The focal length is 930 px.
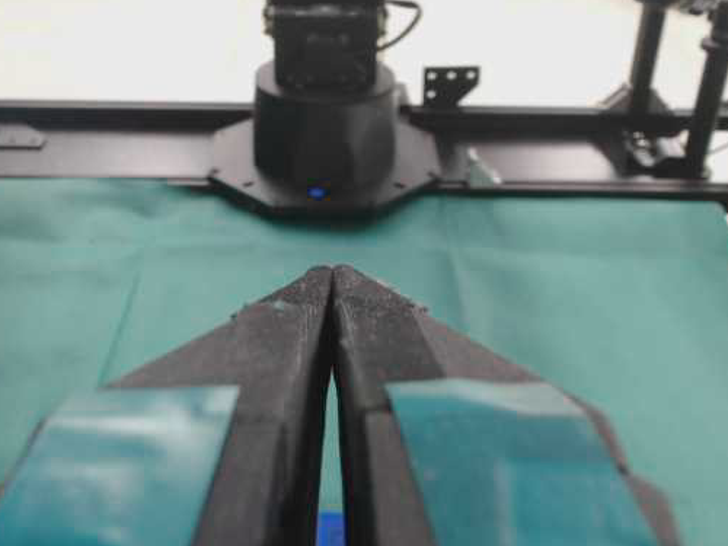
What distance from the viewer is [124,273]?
69.3cm

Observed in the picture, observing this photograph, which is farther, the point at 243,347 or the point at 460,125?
the point at 460,125

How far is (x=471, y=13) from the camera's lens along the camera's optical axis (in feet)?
10.834

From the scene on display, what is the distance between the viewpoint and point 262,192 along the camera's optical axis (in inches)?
30.11

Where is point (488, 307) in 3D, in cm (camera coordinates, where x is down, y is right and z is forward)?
(2.5, 9.0, 67.5)

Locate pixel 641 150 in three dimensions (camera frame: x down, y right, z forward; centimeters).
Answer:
(-11.8, 26.8, 91.0)

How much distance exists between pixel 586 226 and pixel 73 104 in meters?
0.531

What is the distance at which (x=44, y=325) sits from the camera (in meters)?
0.634

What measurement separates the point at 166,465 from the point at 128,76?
2978mm

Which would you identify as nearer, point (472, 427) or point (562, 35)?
point (472, 427)

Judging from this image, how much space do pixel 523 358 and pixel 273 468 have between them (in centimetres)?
54.8

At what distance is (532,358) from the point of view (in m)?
0.627

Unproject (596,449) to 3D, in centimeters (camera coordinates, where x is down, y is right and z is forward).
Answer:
(1.7, 2.3, 9.3)

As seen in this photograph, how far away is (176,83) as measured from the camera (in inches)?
112.41

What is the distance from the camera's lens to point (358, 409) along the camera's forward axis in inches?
4.01

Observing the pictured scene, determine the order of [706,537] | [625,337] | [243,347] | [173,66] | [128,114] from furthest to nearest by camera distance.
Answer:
1. [173,66]
2. [128,114]
3. [625,337]
4. [706,537]
5. [243,347]

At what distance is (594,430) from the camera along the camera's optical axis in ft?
0.305

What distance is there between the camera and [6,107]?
3.075ft

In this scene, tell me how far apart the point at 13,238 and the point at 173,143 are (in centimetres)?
21.8

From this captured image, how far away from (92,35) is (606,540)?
338.3cm

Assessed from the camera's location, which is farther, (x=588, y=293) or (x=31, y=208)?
(x=31, y=208)

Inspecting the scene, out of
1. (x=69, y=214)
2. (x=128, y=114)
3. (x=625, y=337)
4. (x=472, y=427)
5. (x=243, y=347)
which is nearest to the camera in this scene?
(x=472, y=427)

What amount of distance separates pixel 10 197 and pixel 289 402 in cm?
73.2
